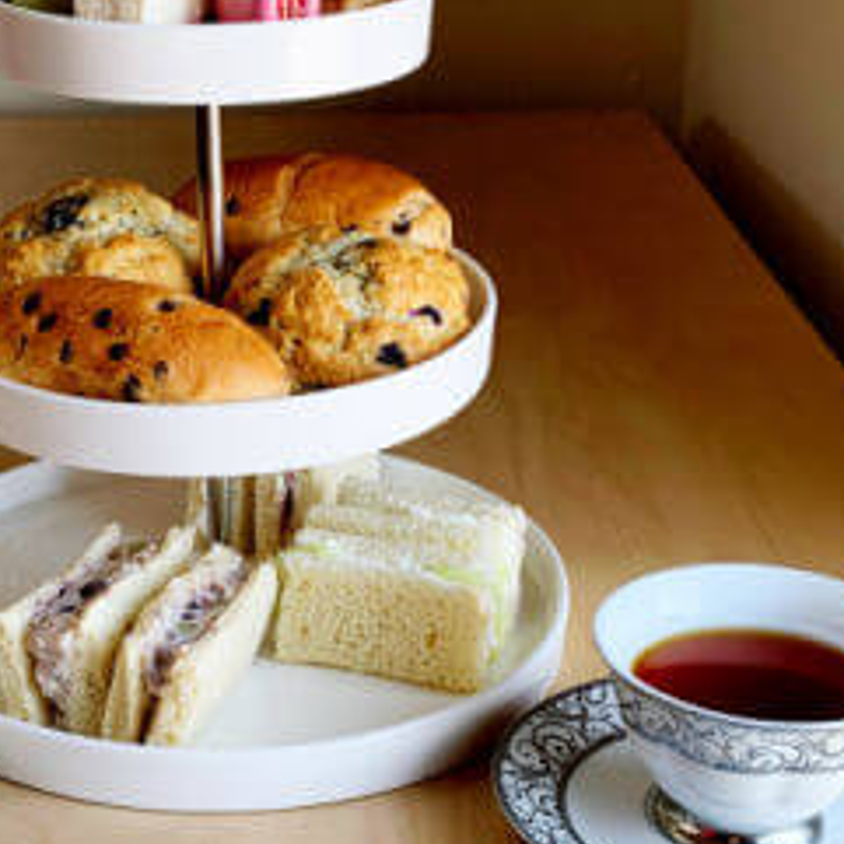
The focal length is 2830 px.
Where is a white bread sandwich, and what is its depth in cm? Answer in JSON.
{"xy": [400, 586], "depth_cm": 105.6}
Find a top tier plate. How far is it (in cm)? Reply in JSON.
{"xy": [215, 50], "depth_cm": 99.0}
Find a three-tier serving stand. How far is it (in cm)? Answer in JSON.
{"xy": [197, 443], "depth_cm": 101.5}
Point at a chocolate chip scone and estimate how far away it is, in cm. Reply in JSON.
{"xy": [124, 344], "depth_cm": 102.9}
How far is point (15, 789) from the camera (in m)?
1.04
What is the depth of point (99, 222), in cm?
110.3
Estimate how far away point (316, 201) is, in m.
1.11
